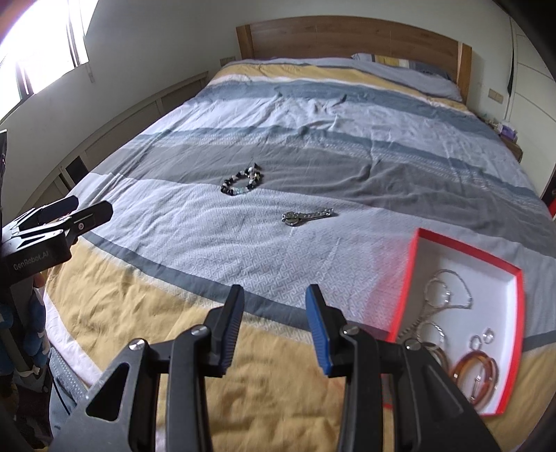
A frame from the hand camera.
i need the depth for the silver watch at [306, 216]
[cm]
31.2 cm

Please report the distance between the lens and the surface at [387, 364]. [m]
0.063 m

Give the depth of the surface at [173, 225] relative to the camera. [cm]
33.3 cm

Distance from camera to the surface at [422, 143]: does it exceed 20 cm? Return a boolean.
true

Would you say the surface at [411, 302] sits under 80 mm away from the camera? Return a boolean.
false

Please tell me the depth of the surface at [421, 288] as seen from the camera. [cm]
21.2 cm

